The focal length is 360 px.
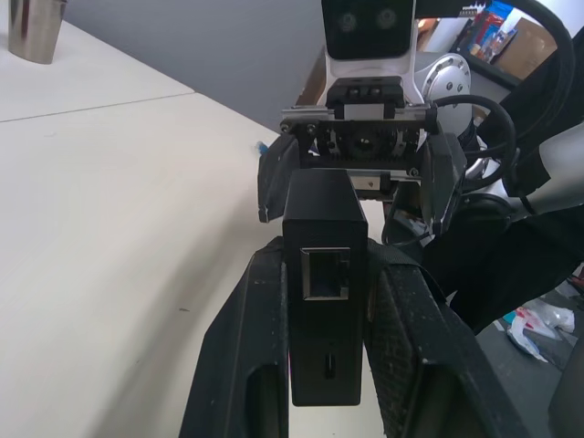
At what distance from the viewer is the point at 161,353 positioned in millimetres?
192

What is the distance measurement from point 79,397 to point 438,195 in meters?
0.173

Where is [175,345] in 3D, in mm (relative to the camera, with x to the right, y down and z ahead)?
(-65, 69, 200)

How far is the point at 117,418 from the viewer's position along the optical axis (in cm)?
15.6

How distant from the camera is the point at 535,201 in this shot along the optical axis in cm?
33.0

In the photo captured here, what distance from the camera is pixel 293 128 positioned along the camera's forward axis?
181 millimetres

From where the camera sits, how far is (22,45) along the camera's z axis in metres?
0.427

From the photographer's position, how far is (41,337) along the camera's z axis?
0.169 meters

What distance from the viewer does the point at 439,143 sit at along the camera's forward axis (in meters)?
0.158

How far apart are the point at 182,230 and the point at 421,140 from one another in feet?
0.645

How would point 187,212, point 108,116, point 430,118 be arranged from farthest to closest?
1. point 108,116
2. point 187,212
3. point 430,118

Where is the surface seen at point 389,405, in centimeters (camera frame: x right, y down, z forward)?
(1.8, 3.5, 6.8)

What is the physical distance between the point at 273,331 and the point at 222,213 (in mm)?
287

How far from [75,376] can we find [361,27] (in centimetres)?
20.3

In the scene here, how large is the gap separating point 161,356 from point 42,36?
0.447 m

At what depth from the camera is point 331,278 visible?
81 millimetres

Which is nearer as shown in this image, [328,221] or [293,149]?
[328,221]

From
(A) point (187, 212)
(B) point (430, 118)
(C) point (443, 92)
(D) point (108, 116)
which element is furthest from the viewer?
(D) point (108, 116)

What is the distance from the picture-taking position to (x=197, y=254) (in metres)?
0.273

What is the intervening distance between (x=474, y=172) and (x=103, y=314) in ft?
1.002

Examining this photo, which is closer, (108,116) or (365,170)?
(365,170)

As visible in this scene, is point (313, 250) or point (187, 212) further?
point (187, 212)

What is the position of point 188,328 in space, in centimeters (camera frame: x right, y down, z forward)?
(-6.1, 6.4, 21.2)
